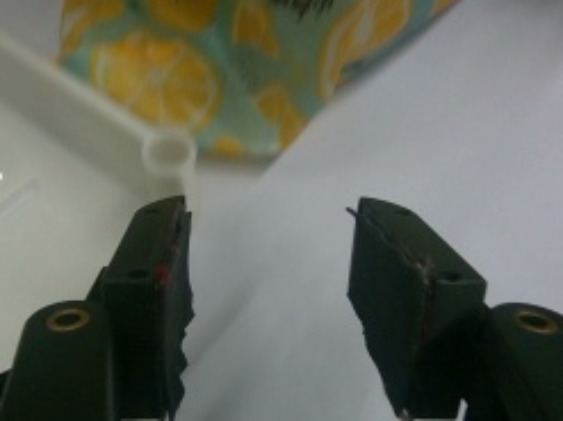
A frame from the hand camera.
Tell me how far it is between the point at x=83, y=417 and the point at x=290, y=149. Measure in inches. 6.3 in
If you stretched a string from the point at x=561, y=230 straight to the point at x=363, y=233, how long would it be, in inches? 5.2 in
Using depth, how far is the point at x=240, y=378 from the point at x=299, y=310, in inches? 1.2 in
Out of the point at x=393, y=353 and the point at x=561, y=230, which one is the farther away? the point at x=561, y=230
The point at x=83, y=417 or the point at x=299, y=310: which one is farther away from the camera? the point at x=299, y=310
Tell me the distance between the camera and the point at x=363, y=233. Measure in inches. 3.9 in
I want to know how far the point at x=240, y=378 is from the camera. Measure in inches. 6.0 in
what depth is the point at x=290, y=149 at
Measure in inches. 8.0 in
